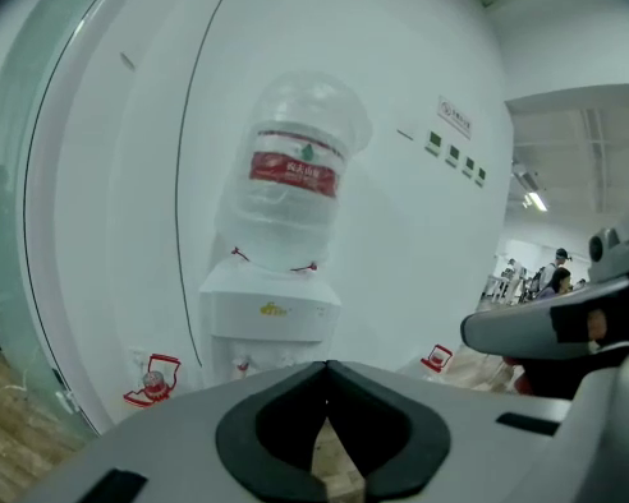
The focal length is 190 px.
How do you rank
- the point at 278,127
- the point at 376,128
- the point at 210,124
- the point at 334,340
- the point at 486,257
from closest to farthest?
the point at 278,127, the point at 210,124, the point at 376,128, the point at 334,340, the point at 486,257

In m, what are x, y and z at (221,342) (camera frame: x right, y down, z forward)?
(-0.194, 0.184, 0.350)

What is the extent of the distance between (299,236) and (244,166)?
0.182 m

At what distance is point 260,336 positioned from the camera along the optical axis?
0.361 meters

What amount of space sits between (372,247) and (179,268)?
0.654 metres

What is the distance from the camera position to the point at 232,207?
0.390 m

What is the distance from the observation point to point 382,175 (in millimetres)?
650

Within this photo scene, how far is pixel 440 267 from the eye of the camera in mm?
815

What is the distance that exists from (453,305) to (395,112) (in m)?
1.002

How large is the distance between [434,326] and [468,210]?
0.646 metres

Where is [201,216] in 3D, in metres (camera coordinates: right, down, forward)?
(-0.328, -0.107, 0.522)

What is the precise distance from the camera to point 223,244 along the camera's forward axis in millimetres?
553

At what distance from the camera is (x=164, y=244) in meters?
0.503

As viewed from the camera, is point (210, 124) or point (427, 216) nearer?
point (210, 124)

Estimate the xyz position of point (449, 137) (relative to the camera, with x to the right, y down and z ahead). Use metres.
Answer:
(0.590, -0.531, 0.694)

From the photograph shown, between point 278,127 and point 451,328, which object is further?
point 451,328

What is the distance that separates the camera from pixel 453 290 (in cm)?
87.9

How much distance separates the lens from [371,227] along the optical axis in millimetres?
677

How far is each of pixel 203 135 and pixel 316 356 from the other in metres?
0.673

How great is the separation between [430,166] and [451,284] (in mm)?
604

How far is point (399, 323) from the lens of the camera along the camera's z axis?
2.664ft

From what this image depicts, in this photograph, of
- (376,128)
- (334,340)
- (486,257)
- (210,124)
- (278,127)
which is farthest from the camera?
(486,257)

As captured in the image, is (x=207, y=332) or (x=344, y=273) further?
(x=344, y=273)
